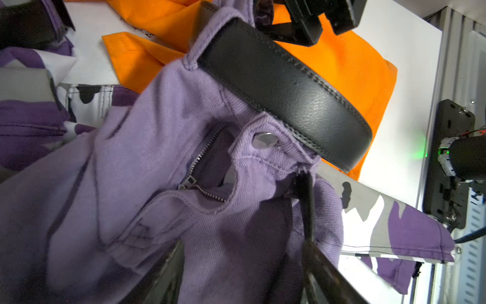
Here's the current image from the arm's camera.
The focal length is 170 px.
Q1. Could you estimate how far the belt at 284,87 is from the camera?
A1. ~0.080 meters

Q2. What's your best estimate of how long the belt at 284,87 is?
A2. ~0.099 meters

